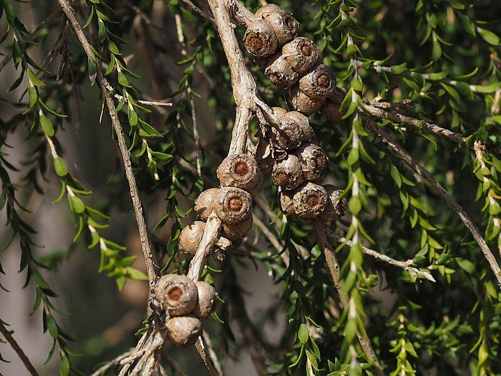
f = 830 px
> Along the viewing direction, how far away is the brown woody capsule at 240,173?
about 4.6 inches
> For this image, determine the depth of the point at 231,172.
about 4.6 inches
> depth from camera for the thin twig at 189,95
about 6.0 inches
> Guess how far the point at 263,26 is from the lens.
about 4.9 inches
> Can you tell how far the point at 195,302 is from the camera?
about 4.3 inches
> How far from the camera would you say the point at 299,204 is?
about 5.0 inches
